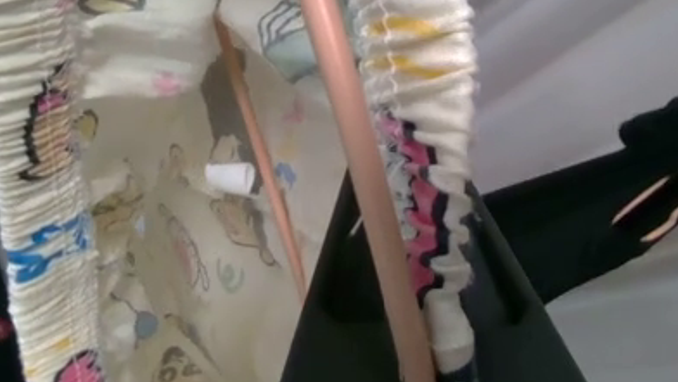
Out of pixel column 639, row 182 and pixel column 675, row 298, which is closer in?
pixel column 639, row 182
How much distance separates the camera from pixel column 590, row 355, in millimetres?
1025 mm
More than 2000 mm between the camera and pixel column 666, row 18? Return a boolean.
false
